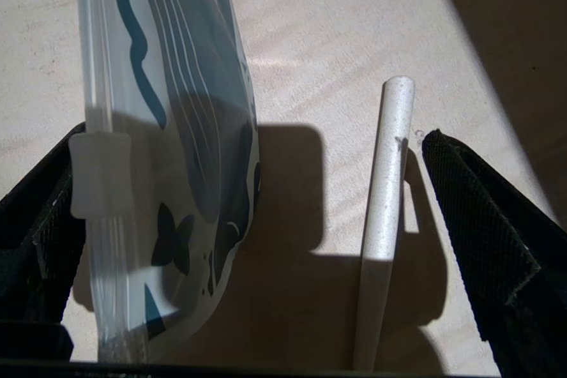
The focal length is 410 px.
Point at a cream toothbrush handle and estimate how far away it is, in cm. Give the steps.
Position in the image: (389, 173)
Edge pixels: (364, 221), (399, 225)
Apparent size = √((399 − 364)² + (225 − 221)²) = 35 px
Physical size ≈ 1.3 cm
Depth = focal length × physical size / apparent size = 410 × 1.3 / 35 = 15.2 cm
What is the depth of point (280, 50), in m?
0.158
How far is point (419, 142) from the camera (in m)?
0.154
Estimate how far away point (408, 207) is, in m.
0.152
